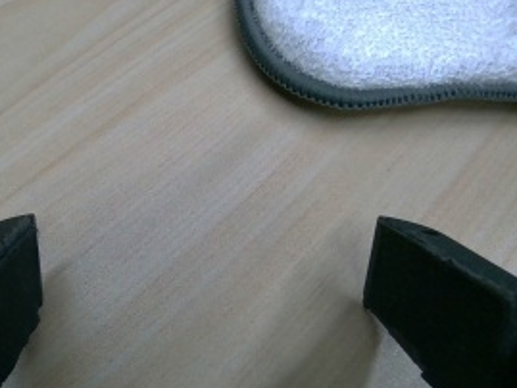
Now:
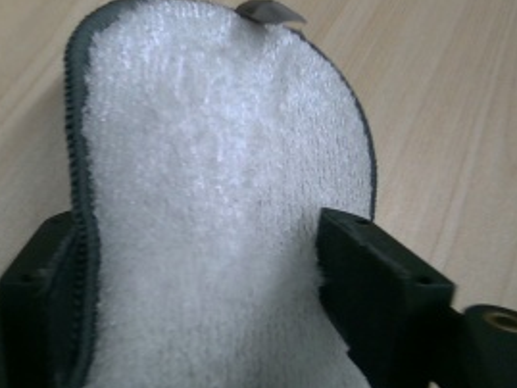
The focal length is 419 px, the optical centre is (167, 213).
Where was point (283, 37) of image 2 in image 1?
out of view
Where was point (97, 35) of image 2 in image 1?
out of view
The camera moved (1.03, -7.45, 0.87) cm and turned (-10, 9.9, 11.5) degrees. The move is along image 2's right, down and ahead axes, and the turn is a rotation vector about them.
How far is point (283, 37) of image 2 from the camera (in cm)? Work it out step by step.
Match in image 1: out of view, so can't triangulate
Depth by eye ~ 12.3 cm
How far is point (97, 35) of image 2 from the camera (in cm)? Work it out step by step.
Match in image 1: out of view, so can't triangulate
Depth by eye ~ 10.0 cm
